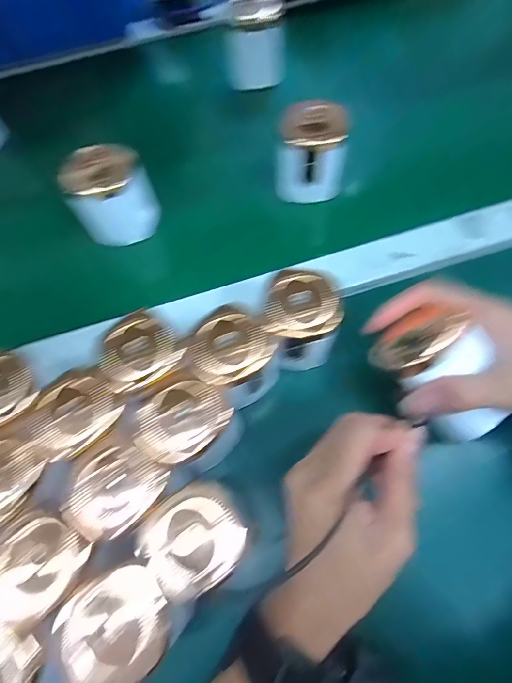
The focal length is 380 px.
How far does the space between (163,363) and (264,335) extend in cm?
7.1

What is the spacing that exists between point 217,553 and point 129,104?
688mm

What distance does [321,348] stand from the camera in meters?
0.320

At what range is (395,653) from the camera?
28.9cm

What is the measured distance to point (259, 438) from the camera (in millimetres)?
304

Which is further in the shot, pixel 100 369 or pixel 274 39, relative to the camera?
pixel 274 39

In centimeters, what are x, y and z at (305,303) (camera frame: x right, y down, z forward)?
(3.4, -2.7, 26.3)

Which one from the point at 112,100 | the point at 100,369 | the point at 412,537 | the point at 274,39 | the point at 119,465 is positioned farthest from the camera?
the point at 112,100

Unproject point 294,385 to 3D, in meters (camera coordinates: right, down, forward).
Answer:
(0.032, 0.037, 0.317)

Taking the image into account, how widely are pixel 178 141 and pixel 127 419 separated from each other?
602 millimetres

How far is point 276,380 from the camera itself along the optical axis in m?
0.318

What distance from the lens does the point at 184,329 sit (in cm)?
26.9

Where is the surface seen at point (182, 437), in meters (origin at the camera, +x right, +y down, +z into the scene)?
(-0.046, 0.060, 0.237)

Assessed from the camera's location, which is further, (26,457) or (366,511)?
(26,457)

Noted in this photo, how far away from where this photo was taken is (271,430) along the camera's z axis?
1.007 ft

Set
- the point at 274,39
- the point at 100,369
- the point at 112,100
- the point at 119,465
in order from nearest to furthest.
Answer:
the point at 119,465 → the point at 100,369 → the point at 274,39 → the point at 112,100

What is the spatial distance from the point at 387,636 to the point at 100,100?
781mm

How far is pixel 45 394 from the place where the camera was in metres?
0.252

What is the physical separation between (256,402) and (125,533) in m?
0.135

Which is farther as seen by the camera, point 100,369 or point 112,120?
point 112,120

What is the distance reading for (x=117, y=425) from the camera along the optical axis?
0.244 metres

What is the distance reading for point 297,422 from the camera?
310 millimetres

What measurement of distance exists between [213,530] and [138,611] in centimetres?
5.4
